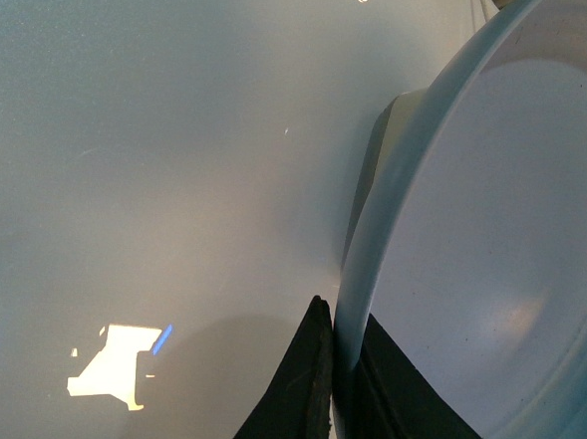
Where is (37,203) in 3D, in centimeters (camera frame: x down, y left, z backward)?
(-1.1, 17.3, -26.9)

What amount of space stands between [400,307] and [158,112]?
0.267 meters

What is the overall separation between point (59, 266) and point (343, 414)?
262 mm

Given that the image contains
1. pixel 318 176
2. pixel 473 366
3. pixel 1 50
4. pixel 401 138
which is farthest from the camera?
pixel 318 176

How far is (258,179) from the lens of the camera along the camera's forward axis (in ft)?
1.240

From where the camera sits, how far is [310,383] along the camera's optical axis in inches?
2.74

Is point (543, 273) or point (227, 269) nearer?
point (543, 273)

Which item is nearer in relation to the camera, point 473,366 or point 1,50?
point 473,366

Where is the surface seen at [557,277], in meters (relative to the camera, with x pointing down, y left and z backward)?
(0.025, -0.116, -0.172)

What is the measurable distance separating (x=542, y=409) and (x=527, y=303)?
0.183ft

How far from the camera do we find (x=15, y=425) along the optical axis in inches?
10.45

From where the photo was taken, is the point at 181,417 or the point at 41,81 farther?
the point at 181,417

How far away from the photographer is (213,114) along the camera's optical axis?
0.349m

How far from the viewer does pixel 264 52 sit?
14.98 inches

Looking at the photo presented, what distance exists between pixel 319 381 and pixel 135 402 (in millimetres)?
299

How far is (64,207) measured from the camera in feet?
0.916

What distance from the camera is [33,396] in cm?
27.2

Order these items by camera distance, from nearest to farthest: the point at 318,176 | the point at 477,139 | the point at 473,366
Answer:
1. the point at 477,139
2. the point at 473,366
3. the point at 318,176

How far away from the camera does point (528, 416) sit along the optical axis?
0.176m

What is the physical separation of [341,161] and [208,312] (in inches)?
8.37

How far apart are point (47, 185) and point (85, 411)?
16.7 cm

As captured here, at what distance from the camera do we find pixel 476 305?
14.4 centimetres

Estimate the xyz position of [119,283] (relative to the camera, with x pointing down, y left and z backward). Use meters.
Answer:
(0.049, 0.134, -0.305)
